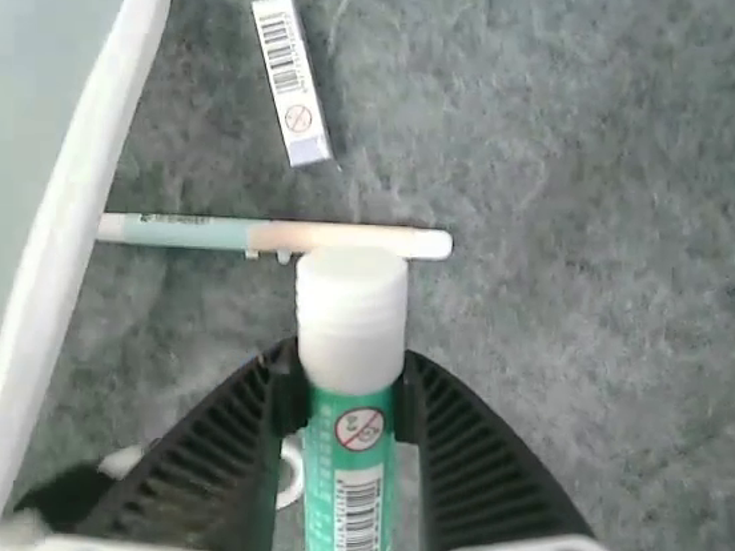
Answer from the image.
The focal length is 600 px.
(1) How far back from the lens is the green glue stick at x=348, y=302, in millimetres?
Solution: 112mm
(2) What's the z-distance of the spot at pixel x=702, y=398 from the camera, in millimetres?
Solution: 243mm
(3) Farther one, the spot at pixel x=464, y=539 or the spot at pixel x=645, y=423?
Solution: The spot at pixel x=645, y=423
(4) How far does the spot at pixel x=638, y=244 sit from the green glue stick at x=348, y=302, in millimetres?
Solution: 170mm
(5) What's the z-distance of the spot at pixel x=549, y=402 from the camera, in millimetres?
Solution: 248mm
